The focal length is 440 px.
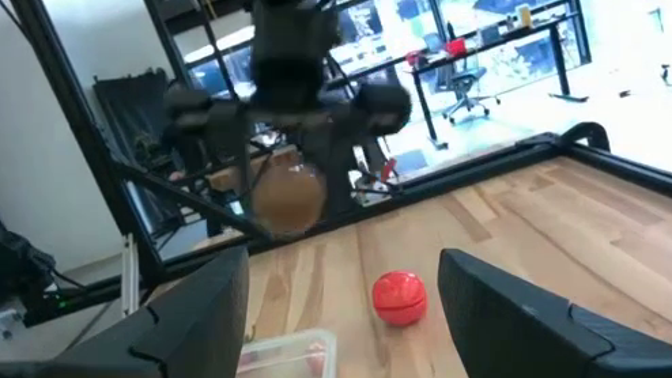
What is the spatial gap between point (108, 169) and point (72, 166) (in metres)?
3.232

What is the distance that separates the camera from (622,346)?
0.207ft

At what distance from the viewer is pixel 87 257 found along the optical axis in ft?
11.816

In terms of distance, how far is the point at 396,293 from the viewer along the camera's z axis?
1.429ft

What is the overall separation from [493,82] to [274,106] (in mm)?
3717

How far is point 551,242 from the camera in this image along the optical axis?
487 millimetres

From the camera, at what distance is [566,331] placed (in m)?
0.068

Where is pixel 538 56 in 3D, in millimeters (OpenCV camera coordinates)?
(1639, -1078, 3672)

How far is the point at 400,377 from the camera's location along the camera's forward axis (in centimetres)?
36.6

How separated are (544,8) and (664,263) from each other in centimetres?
385.0

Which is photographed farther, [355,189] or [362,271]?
[355,189]

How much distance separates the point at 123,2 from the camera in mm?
3422

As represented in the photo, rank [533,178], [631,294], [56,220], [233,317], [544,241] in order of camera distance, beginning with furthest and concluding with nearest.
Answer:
1. [56,220]
2. [533,178]
3. [544,241]
4. [631,294]
5. [233,317]

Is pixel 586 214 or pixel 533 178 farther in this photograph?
pixel 533 178

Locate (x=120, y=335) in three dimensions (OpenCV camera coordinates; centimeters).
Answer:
(-3.1, 2.1, 6.2)

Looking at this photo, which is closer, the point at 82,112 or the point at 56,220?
the point at 82,112

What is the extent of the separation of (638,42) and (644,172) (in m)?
3.940

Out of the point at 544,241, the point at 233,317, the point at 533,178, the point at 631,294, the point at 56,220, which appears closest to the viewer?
the point at 233,317

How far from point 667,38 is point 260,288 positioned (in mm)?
4314

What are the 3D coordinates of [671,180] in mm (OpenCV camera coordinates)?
(370, -10, 502)

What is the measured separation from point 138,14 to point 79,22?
48.5 cm

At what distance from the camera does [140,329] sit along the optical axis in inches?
2.49

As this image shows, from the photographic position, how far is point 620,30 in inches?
143.92
